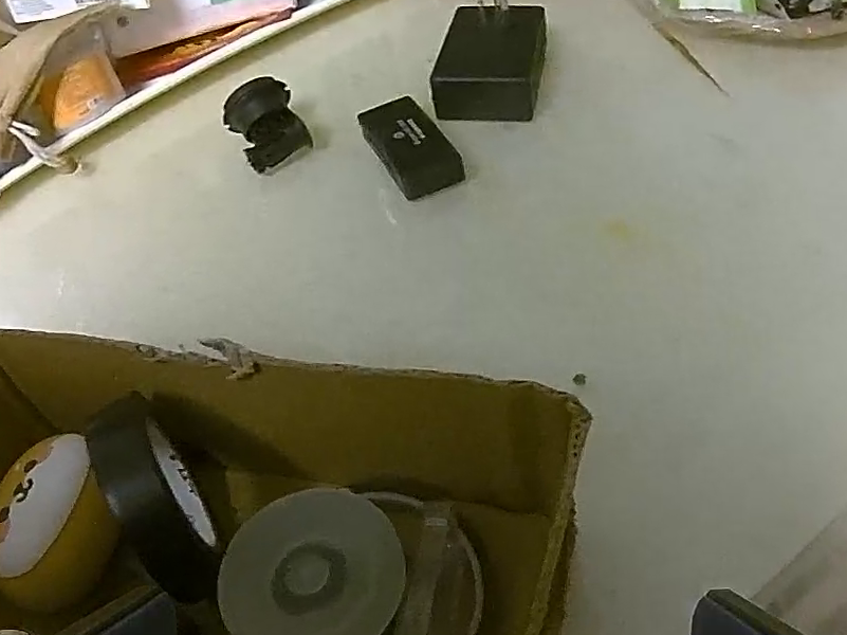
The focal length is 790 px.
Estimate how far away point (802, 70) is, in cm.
40.2
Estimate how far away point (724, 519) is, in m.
0.265
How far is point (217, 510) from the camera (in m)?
0.285
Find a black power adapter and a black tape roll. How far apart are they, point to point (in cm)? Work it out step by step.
Black power adapter: at (485, 76), depth: about 38.8 cm
Black tape roll: at (150, 492), depth: about 22.3 cm
Offset across the image: about 22.5 cm
Depth offset = 38.8 - 22.3 = 16.5 cm
Total distance = sqrt(offset across the image^2 + depth offset^2) = sqrt(22.5^2 + 16.5^2) = 27.9 cm
